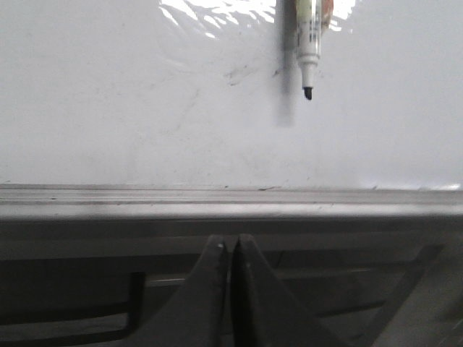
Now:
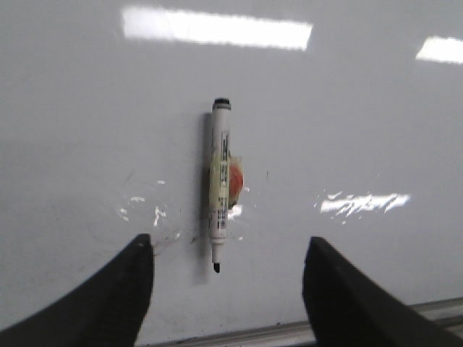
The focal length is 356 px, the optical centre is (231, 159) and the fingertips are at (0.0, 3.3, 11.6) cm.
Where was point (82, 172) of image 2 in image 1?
out of view
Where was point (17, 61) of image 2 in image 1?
out of view
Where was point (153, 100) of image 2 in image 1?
out of view
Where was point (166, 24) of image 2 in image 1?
out of view
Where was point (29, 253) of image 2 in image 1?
[93, 59]
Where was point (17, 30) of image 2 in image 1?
out of view
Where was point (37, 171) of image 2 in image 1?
out of view
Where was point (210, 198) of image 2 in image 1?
[299, 8]
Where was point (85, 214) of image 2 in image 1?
[155, 23]
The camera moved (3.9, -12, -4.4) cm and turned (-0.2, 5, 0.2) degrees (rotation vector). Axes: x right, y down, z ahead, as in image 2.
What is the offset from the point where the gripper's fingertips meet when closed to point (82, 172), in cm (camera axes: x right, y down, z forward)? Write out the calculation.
Same point in image 1: out of view, so can't triangulate
Estimated depth ≈ 25.5 cm
Right of the camera = (x − centre x) × depth / focal length = (82 − 231) × 25.5 / 356 = -10.7 cm
Down from the camera = (y − centre y) × depth / focal length = (172 − 159) × 25.5 / 356 = 0.9 cm
Offset = (right, down, depth) − fingertips = (-10.7, 0.9, 25.5) − (0.0, 3.3, 11.6) = (-10.7, -2.4, 13.9) cm
Between the fingers? no
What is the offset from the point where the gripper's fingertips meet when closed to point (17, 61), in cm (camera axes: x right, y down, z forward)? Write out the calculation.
Same point in image 1: out of view, so can't triangulate
Estimated depth ≈ 24.5 cm
Right of the camera ≈ -14.6 cm
Down from the camera ≈ -6.6 cm
Offset = (right, down, depth) − fingertips = (-14.6, -6.6, 24.5) − (0.0, 3.3, 11.6) = (-14.6, -9.9, 12.9) cm
Between the fingers? no
